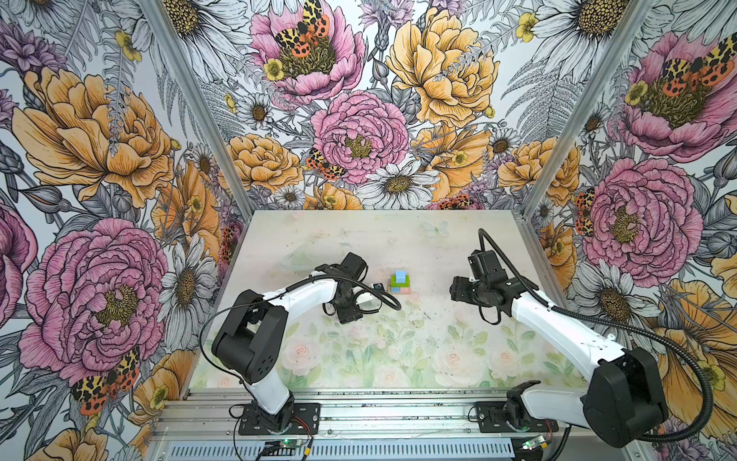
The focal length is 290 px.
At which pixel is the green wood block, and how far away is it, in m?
(393, 283), 0.949 m
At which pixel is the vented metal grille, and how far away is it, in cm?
(178, 450), 71.0 cm
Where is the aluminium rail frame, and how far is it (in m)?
(371, 414), 0.779 m
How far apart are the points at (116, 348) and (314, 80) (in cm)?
83.5
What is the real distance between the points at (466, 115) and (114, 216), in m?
0.985
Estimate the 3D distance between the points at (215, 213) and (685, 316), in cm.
132.7
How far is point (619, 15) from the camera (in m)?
0.758
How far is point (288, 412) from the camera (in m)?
0.670
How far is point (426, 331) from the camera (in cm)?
90.9
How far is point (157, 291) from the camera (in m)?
0.743
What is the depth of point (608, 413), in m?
0.423
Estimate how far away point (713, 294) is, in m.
0.594
